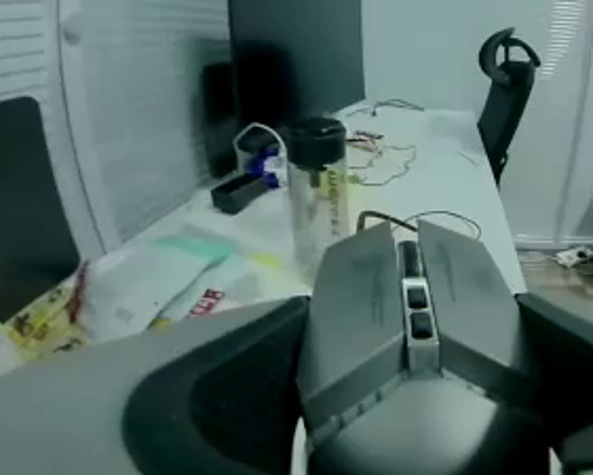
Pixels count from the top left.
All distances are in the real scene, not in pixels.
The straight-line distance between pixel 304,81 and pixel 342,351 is 0.712 metres.
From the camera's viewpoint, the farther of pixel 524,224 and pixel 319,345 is pixel 524,224.
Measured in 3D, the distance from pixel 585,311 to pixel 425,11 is 1.552 metres.
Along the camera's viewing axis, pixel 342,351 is 0.085 metres out.
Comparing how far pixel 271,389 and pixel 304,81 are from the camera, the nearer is pixel 271,389.
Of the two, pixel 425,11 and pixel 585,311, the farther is pixel 425,11.
